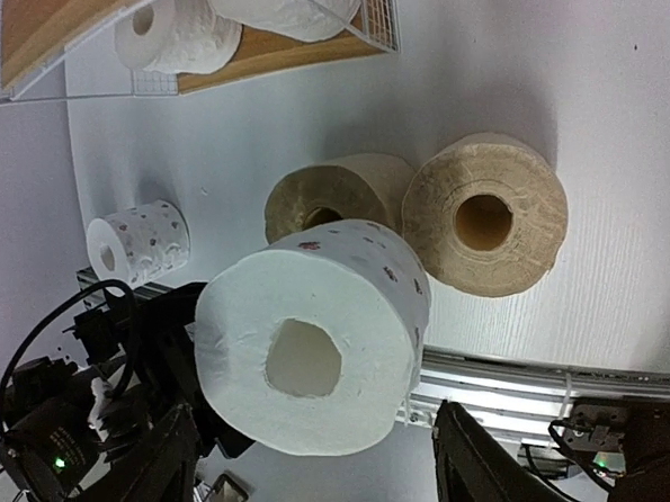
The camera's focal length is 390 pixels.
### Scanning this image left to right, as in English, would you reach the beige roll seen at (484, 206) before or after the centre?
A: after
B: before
A

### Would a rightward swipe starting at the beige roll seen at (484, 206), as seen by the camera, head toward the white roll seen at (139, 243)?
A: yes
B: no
B

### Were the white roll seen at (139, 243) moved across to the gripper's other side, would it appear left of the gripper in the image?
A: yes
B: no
B

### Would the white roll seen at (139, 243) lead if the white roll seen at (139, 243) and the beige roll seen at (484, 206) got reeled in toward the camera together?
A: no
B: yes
A

